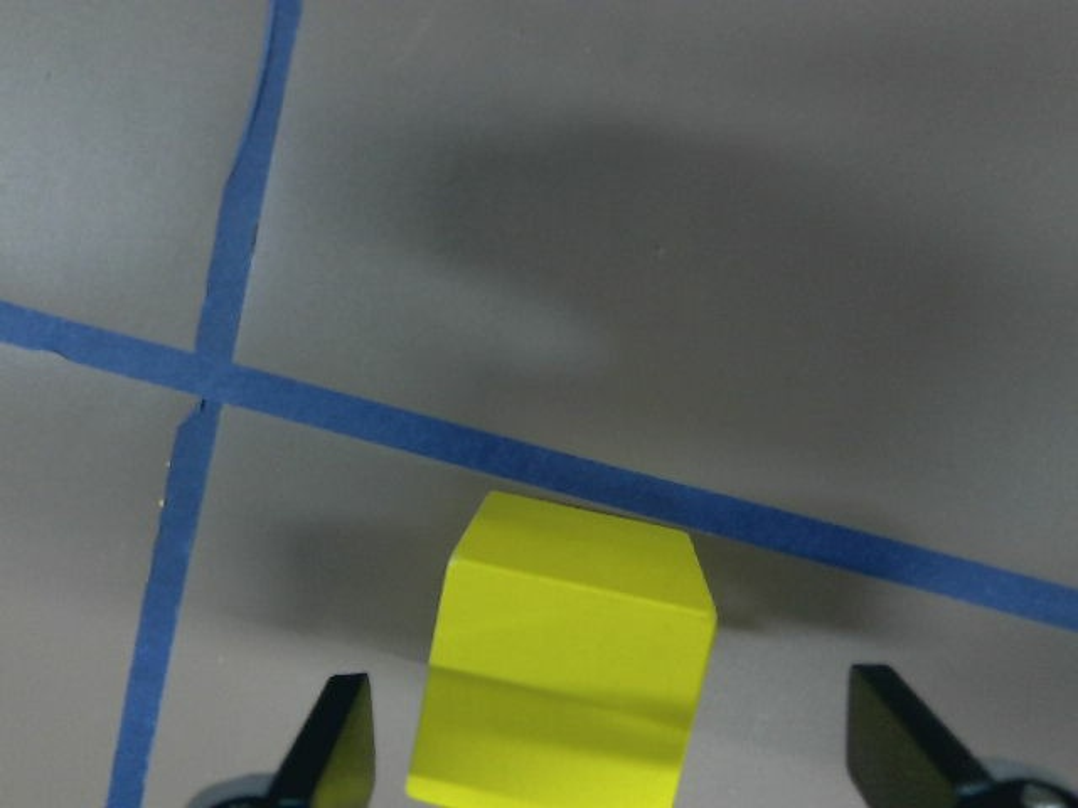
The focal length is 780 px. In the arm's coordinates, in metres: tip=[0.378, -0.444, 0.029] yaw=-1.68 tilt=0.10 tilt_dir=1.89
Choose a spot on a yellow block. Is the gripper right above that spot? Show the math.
Yellow block: pixel (565, 665)
Going straight down, the gripper lands at: (603, 686)
Gap right in the picture ≈ -0.007 m
Gap up in the picture ≈ 0.014 m
Picture right, in the arm's axes = (cos(yaw), sin(yaw)) = (cos(-1.68), sin(-1.68)) = (-0.109, -0.994)
Picture up, in the arm's axes = (-sin(yaw), cos(yaw)) = (0.994, -0.109)
Move = gap right × picture right + gap up × picture up = -0.007 × (-0.109, -0.994) + 0.014 × (0.994, -0.109) = (0.015, 0.005) m
Goal = tip + move = (0.378, -0.444) + (0.015, 0.005) = (0.393, -0.439) m
Length of the move = √(0.015² + 0.005²) = 0.016 m
Lined up (within 0.02 m)? 0.016 < 0.02, so yes
